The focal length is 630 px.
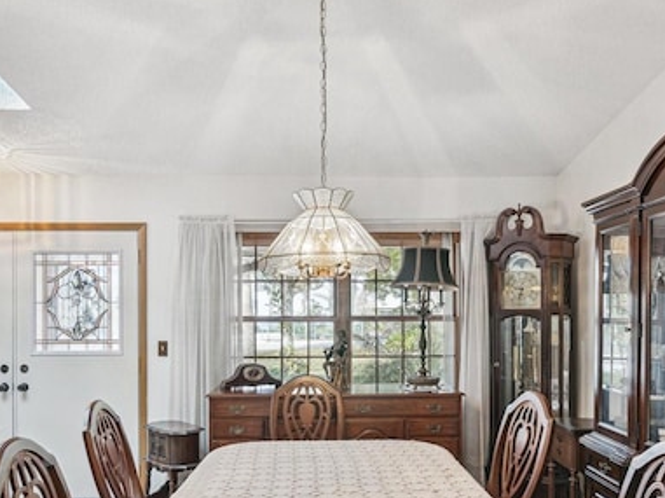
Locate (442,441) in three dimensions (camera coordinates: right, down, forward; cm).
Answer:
(72, 126, 403)

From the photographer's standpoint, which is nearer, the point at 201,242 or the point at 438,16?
the point at 438,16

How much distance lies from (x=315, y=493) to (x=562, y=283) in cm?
261

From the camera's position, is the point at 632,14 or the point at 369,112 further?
the point at 369,112

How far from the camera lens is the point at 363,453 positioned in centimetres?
264

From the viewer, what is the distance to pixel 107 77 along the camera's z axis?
349 centimetres

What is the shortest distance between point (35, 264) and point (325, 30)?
111 inches

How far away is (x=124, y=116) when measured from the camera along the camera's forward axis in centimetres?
386

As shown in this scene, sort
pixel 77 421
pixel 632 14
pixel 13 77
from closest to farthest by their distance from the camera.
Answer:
pixel 632 14, pixel 13 77, pixel 77 421

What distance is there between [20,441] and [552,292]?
3293 millimetres

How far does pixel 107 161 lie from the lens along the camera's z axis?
4.42 metres

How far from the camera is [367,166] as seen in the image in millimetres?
4494

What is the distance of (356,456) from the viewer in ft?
8.46

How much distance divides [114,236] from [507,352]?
2.90 meters

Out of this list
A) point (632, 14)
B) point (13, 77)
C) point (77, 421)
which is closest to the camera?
point (632, 14)

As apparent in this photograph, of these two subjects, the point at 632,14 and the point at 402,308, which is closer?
the point at 632,14

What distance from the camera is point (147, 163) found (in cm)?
444

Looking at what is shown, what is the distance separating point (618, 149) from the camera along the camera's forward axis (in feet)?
12.3

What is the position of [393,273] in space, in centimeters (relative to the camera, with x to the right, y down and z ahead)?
(47, 20, 484)

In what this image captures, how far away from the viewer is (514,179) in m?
4.65

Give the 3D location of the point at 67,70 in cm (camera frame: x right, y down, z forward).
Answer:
(-138, -91, 340)

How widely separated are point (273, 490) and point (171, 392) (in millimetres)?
2459

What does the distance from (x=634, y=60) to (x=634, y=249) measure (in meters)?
1.05
